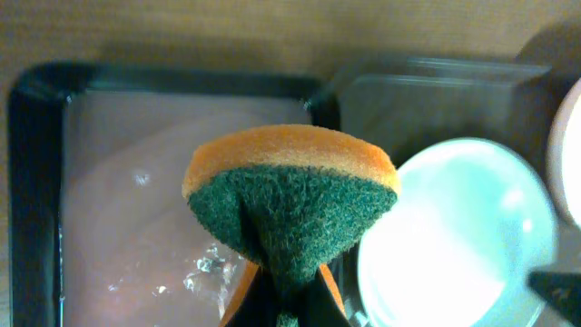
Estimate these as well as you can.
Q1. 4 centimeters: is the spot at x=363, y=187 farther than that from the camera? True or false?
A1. true

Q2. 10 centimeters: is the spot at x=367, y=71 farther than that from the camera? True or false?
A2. true

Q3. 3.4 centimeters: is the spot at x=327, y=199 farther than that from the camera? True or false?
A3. true

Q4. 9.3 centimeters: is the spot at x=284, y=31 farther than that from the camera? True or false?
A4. true

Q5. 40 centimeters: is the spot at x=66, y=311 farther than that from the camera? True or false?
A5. false

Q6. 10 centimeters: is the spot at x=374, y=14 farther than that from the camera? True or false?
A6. true

